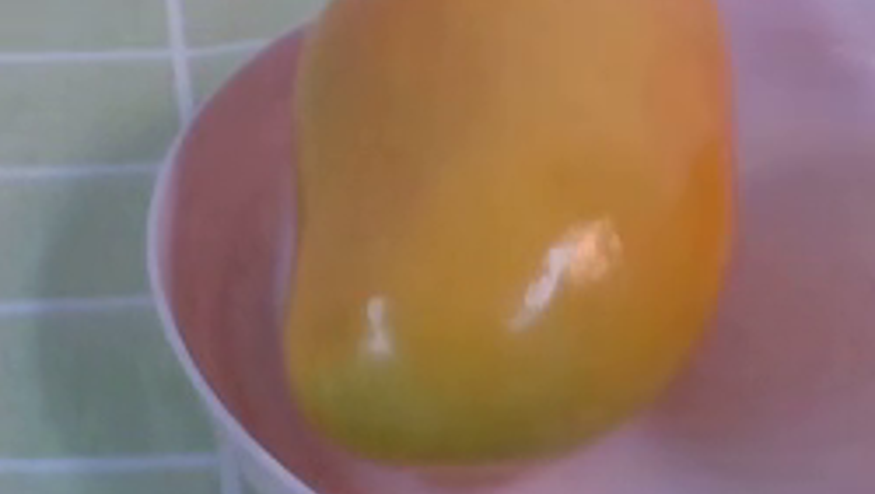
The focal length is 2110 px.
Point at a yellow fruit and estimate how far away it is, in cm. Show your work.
Pixel: (512, 106)
Endpoints: (295, 173), (733, 173)
Apparent size = 733 − 295 = 438 px
True size ≈ 6.1 cm
Depth = focal length × true size / apparent size = 2110 × 6.1 / 438 = 29.4 cm
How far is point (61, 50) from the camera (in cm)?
40.8
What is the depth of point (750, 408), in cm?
32.1
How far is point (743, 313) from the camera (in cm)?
33.8
